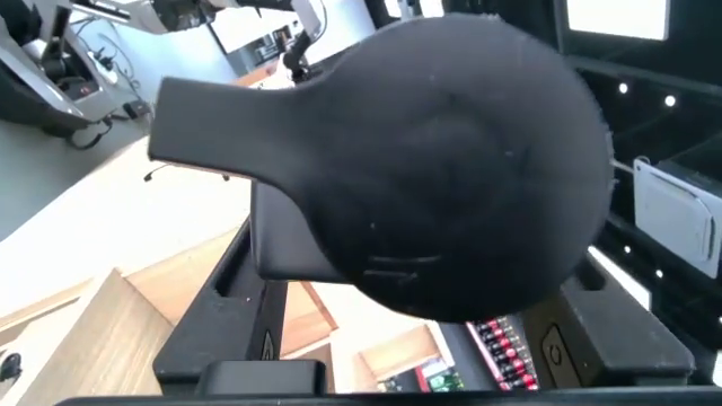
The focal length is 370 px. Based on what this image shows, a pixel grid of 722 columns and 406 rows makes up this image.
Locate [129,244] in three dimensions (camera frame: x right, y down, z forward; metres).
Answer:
(-0.382, 0.073, 0.611)

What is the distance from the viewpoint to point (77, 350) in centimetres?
47.0

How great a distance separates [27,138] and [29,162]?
0.389ft

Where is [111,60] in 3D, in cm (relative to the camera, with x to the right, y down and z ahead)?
(-146.6, -82.7, 217.1)

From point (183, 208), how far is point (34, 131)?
125.9cm

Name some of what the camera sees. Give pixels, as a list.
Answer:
- pack (451, 169)

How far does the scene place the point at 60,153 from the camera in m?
1.51

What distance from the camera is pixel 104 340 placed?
51.4 centimetres

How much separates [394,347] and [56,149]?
158.4cm

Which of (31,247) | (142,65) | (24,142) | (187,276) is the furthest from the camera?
(142,65)

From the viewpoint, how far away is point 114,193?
3.245 feet

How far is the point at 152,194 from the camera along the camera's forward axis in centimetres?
82.3

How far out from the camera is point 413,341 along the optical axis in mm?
769

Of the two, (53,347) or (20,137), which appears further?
(20,137)

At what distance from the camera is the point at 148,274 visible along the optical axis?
0.61m

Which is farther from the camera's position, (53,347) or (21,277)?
(21,277)

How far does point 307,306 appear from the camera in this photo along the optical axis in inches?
26.78

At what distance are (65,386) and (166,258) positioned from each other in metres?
0.21
